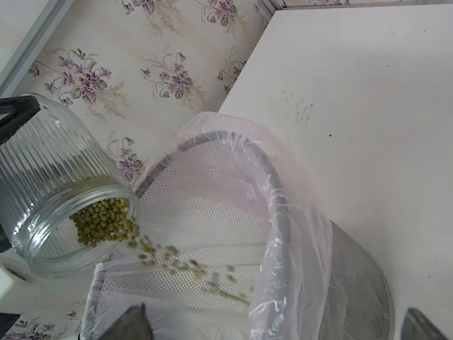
Q1. Relative to the lined bin at [351, 306], is steering to the left a move away from or toward it?
A1. Away from

Q2. Turning the camera which way, left or right, would fail to move the lined bin at [351, 306] toward the centre of the frame?
A2. Left

